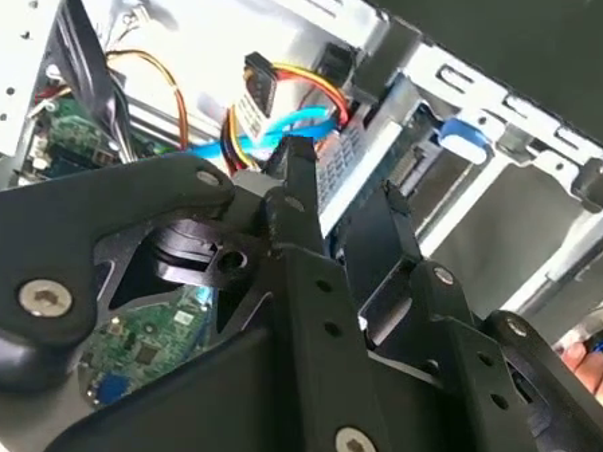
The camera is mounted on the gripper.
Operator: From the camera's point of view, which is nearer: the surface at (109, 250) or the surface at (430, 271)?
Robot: surface at (109, 250)
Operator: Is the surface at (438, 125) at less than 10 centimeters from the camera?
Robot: No
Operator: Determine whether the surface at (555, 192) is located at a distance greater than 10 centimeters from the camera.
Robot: Yes
